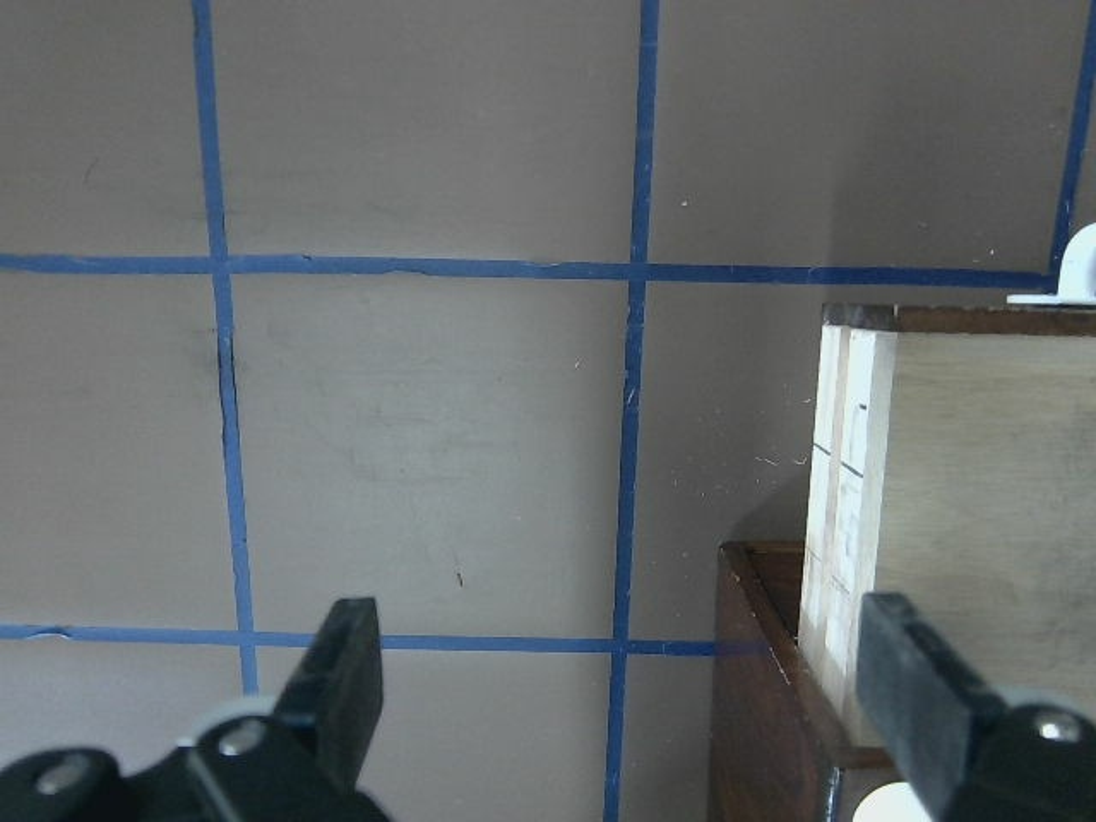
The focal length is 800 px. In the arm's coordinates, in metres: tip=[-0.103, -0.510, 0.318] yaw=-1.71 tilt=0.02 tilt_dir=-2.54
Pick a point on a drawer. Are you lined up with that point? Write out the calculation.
Drawer: pixel (953, 482)
Going straight down, the gripper lands at: (585, 356)
Gap right in the image ~ 0.157 m
Gap up in the image ~ -0.039 m
Image right, in the arm's axes = (cos(yaw), sin(yaw)) = (cos(-1.71), sin(-1.71)) = (-0.139, -0.990)
Image up, in the arm's axes = (-sin(yaw), cos(yaw)) = (0.990, -0.139)
Move = gap right * image right + gap up * image up = 0.157 * (-0.139, -0.990) + (-0.039) * (0.990, -0.139) = (-0.060, -0.150) m
Target = tip + move = (-0.103, -0.510) + (-0.060, -0.150) = (-0.163, -0.660) m
Distance to move = sqrt((-0.060)**2 + (-0.150)**2) = 0.162 m
Lined up (within 0.02 m)? 0.162 >= 0.02, so no
